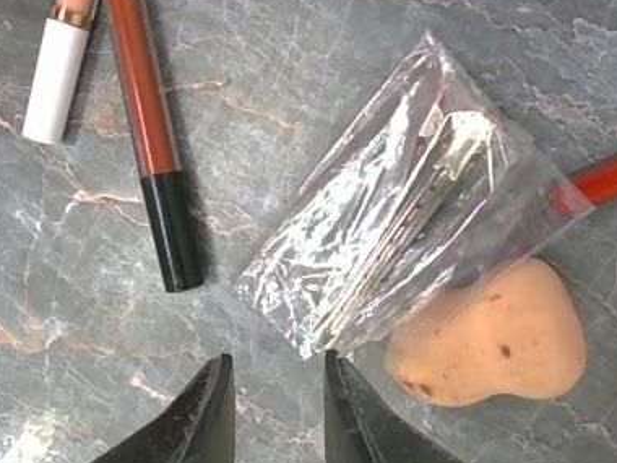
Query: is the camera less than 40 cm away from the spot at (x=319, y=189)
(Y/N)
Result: Y
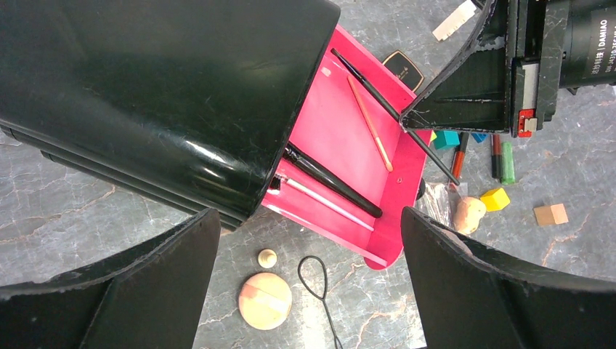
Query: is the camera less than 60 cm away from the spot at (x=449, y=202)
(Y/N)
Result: Y
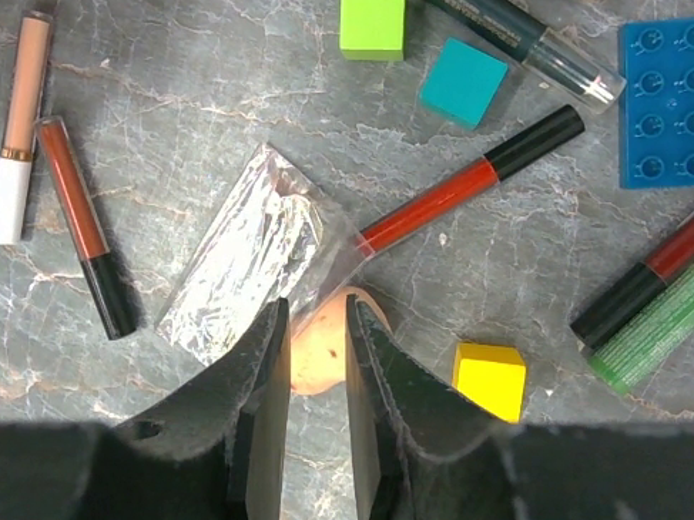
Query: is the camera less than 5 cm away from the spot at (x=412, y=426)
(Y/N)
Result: N
